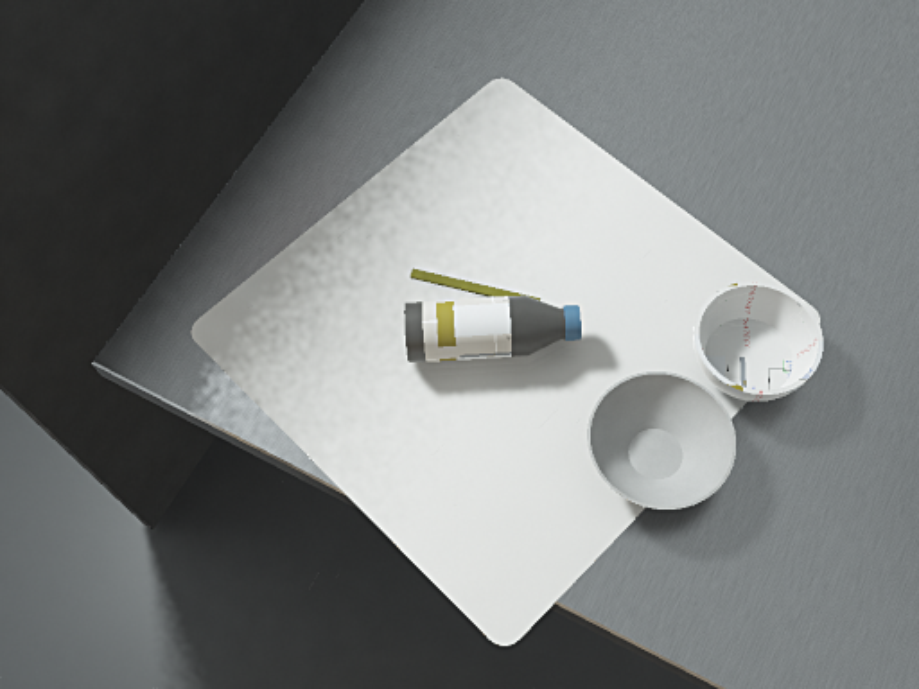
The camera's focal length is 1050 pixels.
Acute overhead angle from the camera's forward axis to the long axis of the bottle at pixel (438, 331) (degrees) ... 88 degrees
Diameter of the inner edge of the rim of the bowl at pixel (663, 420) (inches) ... 4.4 inches
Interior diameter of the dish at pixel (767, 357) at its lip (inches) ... 3.8 inches
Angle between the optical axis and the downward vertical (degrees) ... 26 degrees
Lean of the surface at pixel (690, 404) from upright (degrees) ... 44 degrees
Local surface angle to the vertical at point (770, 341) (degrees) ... 90 degrees
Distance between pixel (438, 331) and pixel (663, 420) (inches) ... 7.8 inches
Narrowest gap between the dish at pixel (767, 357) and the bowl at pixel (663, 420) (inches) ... 0.4 inches
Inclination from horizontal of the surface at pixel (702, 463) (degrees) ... 39 degrees
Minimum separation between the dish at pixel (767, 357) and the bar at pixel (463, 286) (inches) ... 5.3 inches
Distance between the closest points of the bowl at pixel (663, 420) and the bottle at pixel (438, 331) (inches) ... 2.1 inches
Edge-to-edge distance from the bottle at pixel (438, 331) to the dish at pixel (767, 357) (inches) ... 3.6 inches
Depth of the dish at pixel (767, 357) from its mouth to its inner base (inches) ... 1.5 inches
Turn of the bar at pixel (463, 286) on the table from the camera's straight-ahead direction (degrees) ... 69 degrees
